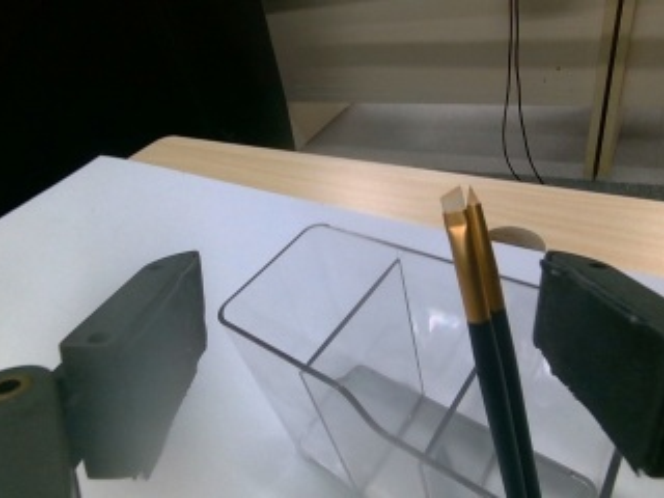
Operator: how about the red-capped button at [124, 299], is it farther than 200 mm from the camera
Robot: The camera can't see the red-capped button from here.
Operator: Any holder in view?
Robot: yes
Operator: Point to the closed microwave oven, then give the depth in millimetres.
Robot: No closed microwave oven in view, so I can't say.
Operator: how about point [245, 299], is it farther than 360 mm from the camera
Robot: no
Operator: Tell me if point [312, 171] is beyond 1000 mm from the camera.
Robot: no
